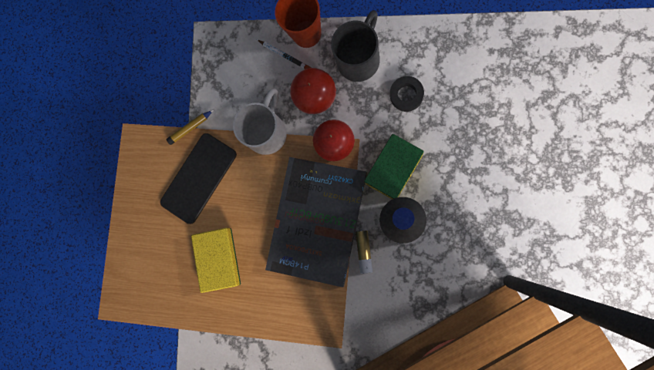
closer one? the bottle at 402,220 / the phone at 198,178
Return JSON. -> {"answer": "bottle"}
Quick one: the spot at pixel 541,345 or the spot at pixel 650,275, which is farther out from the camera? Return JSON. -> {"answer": "spot at pixel 650,275"}
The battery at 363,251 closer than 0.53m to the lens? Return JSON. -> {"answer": false}
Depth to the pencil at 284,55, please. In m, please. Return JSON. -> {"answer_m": 0.946}
